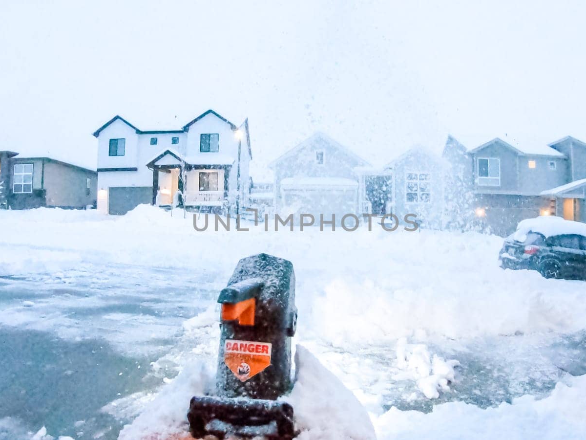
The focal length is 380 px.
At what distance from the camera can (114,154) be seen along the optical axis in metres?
24.5

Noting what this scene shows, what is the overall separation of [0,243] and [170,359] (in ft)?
31.5

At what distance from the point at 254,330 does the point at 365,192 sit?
1799 centimetres

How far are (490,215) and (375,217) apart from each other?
5837 millimetres

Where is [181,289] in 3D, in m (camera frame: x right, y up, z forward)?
(-1.95, -1.22, 6.74)

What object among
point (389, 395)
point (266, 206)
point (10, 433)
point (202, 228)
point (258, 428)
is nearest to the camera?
point (258, 428)

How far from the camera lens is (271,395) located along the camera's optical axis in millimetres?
1692

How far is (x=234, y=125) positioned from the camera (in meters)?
23.8

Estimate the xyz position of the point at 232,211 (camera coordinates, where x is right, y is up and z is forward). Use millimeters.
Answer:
(-3204, 459, 20320)

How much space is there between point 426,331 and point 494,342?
0.74 m

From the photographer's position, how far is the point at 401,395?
289 cm

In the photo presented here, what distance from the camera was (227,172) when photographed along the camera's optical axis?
23201 mm

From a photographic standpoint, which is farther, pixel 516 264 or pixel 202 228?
pixel 202 228

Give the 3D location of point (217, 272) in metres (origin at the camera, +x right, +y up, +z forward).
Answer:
(-1.67, -1.15, 8.48)

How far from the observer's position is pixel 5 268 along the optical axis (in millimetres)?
7911

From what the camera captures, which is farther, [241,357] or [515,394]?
[515,394]

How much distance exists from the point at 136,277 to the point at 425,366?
6193mm

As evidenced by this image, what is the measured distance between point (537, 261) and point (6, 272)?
36.0 feet

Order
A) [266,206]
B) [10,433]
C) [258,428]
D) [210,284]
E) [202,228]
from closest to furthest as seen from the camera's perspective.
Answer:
[258,428], [10,433], [210,284], [202,228], [266,206]

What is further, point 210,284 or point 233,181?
point 233,181

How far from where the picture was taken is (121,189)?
24195 mm

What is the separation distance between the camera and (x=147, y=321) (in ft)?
15.8

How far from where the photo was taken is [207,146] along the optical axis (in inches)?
941
